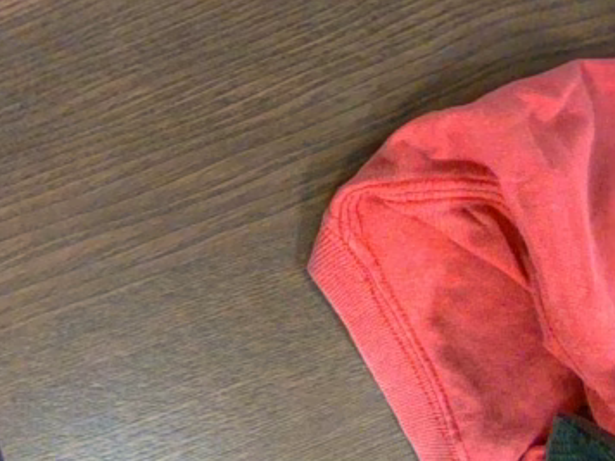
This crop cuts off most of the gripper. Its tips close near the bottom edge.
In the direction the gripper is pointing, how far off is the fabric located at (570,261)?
9.7 cm
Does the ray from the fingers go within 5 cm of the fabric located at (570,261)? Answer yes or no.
no
